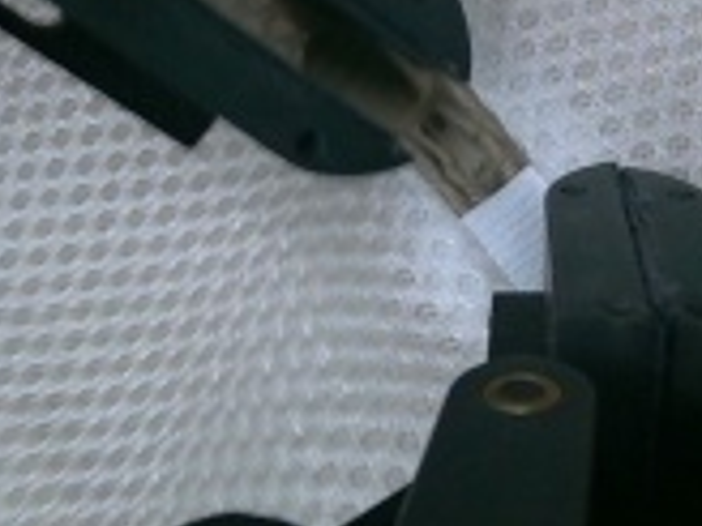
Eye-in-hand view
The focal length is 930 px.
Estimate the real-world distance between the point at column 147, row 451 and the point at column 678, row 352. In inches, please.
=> Around 3.3 inches.
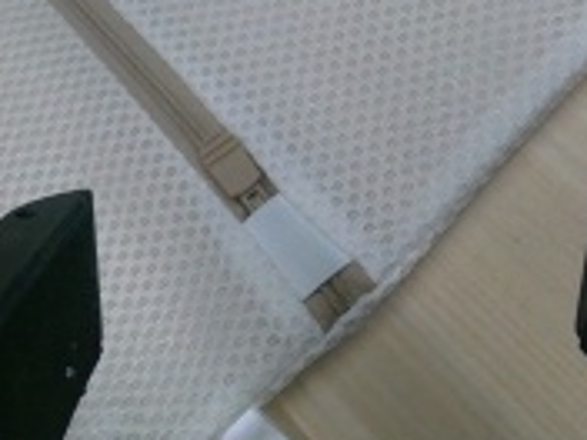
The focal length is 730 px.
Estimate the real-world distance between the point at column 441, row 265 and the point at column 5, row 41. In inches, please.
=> Around 5.3 inches.
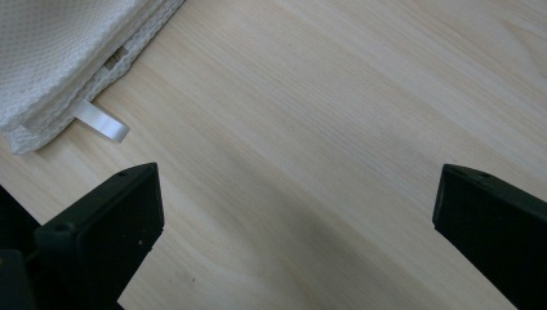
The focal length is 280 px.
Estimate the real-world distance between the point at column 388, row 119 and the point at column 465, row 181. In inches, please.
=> Around 3.3 inches.
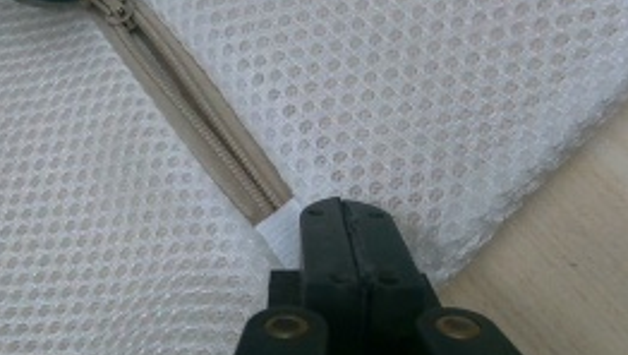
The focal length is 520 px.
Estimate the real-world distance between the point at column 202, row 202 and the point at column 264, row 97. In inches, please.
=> Around 1.1 inches.
